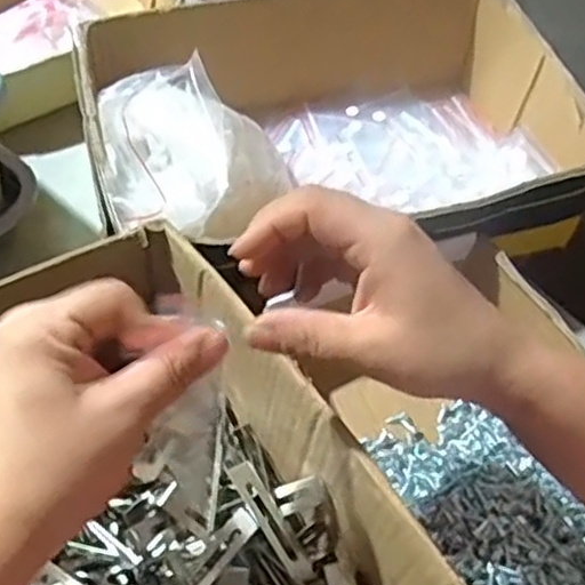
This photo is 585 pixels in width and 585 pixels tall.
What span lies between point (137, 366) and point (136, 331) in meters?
0.02

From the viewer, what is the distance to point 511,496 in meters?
0.46

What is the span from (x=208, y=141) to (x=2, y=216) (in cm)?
17.0

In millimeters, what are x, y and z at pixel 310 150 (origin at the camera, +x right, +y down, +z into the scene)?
(14, -117, 622)

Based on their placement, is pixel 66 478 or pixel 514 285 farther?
pixel 514 285

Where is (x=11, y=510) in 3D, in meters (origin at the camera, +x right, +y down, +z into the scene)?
(-0.096, 0.075, 0.266)

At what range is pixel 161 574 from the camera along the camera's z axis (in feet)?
1.35

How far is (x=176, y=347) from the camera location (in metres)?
0.30

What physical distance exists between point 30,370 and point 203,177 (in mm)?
226

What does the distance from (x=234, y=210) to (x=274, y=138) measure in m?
0.16

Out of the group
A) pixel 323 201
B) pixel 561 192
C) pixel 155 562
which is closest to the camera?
pixel 323 201

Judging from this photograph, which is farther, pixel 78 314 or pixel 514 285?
pixel 514 285

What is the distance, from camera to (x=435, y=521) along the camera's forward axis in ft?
1.47

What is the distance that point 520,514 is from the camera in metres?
0.46

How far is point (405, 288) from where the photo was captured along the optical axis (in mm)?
316

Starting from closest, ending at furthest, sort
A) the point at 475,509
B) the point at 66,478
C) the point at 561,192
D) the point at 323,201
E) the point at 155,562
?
the point at 66,478
the point at 323,201
the point at 155,562
the point at 475,509
the point at 561,192

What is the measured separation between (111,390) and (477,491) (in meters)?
0.27

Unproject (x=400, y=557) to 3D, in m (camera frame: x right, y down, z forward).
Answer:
(0.050, 0.122, 0.356)

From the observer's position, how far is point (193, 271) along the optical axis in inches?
16.63

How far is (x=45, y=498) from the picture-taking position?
0.27 m

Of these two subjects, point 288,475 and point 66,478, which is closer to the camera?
point 66,478

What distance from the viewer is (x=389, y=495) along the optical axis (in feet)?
1.15

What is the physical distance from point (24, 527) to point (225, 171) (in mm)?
266
